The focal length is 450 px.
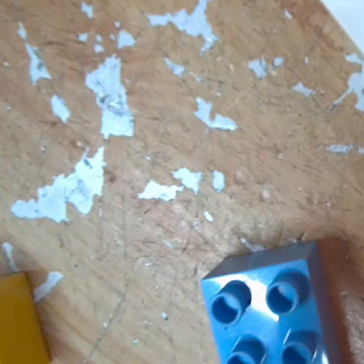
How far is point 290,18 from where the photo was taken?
134 mm

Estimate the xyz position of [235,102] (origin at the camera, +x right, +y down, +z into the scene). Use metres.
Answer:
(0.017, -0.023, 0.145)

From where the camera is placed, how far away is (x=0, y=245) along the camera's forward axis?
18.7 cm

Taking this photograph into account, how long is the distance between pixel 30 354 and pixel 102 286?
3.2cm

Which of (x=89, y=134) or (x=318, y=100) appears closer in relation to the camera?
(x=318, y=100)

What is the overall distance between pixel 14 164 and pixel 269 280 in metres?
0.098

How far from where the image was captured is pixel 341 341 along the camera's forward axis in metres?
0.138

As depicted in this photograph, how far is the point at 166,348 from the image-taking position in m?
0.165

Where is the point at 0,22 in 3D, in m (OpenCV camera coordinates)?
(-0.053, -0.047, 0.175)

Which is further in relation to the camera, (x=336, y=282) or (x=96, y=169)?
(x=96, y=169)

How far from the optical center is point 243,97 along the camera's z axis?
143mm

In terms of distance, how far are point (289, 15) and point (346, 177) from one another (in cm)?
4.8

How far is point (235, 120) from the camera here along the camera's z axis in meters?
0.145

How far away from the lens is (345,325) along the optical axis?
13.7cm

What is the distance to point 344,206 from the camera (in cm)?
13.3

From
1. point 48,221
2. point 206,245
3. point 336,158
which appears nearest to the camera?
point 336,158

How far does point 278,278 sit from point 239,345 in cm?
2.2

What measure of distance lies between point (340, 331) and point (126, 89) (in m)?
0.099

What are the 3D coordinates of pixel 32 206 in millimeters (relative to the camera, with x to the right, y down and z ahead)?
(-46, 8, 179)

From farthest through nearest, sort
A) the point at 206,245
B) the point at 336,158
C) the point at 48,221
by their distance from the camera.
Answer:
the point at 48,221
the point at 206,245
the point at 336,158

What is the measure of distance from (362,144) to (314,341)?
5.6 cm

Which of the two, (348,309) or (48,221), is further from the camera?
(48,221)

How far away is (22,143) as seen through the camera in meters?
0.178
